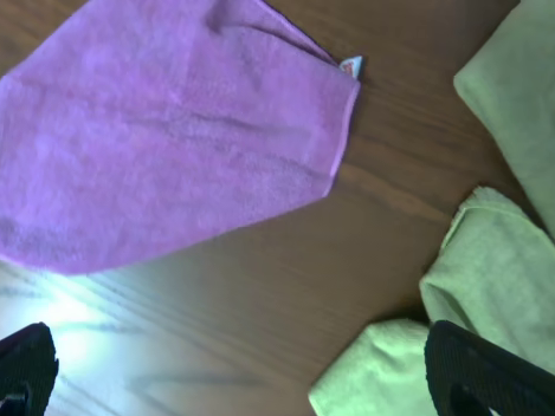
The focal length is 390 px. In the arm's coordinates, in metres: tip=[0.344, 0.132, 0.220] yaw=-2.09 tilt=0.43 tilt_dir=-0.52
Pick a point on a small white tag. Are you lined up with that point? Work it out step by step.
Small white tag: pixel (353, 67)
Where the gripper would land: (235, 251)
Gap right in the image ≈ 0.094 m
Gap up in the image ≈ 0.150 m
Image right, in the arm's axes = (cos(yaw), sin(yaw)) = (cos(-2.09), sin(-2.09)) = (-0.496, -0.868)
Image up, in the arm's axes = (-sin(yaw), cos(yaw)) = (0.868, -0.496)
Move = gap right · image right + gap up · image up = 0.094 · (-0.496, -0.868) + 0.150 · (0.868, -0.496) = (0.084, -0.156) m
Goal = tip + move = (0.344, 0.132) + (0.084, -0.156) = (0.428, -0.024) m
Length of the move = √(0.084² + (-0.156)²) = 0.177 m
Lined up (within 0.02 m)? 0.177 ≥ 0.02, so no
